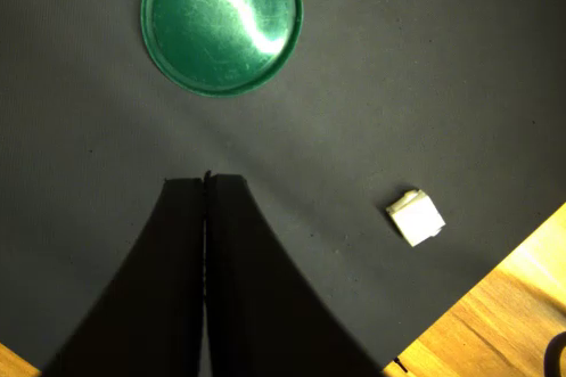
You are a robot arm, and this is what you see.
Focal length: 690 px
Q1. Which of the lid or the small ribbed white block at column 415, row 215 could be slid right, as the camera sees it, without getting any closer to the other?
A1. the small ribbed white block

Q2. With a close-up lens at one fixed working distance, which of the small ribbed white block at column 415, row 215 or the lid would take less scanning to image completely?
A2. the small ribbed white block

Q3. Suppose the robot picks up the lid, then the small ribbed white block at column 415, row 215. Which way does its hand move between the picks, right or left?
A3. right

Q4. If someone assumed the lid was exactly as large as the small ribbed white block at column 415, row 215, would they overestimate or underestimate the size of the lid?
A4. underestimate

